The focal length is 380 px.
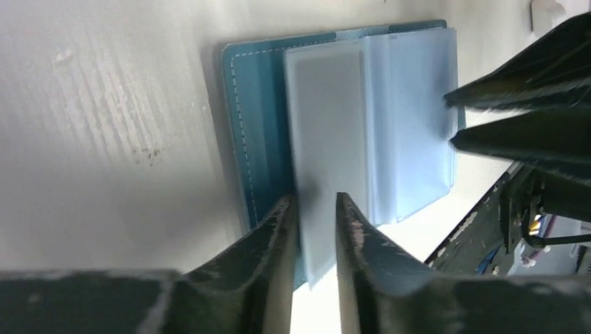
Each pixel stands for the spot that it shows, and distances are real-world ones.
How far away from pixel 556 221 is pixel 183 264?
44.2cm

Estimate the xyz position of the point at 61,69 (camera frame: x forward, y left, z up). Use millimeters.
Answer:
(100, 60, 25)

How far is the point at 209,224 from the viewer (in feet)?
0.451

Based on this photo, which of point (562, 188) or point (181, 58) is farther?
point (562, 188)

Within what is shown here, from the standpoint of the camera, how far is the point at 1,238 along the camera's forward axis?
0.098 m

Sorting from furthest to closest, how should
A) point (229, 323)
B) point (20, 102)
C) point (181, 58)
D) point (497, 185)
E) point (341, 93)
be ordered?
point (497, 185) > point (341, 93) > point (181, 58) > point (20, 102) > point (229, 323)

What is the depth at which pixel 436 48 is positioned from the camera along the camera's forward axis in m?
0.194

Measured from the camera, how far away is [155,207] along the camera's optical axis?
0.123m

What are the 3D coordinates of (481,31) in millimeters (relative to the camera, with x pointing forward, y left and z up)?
(264, -135, 99)

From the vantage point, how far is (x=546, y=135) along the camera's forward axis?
0.178 m

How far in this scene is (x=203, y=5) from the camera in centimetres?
12.2

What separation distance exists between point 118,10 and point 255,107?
0.164 ft

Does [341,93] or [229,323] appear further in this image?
[341,93]

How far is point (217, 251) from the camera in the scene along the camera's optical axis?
0.142 metres

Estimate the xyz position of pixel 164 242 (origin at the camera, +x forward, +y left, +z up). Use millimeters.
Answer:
(127, 42, -25)

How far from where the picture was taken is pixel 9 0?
0.091 meters

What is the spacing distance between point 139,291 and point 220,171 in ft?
0.339

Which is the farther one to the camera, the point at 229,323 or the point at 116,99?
the point at 116,99

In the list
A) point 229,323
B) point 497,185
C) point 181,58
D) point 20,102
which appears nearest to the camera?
point 229,323

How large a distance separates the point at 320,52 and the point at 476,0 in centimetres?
17.1

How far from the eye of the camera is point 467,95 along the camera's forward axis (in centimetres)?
18.2

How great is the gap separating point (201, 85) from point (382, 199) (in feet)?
0.353

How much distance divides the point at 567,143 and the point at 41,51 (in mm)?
205
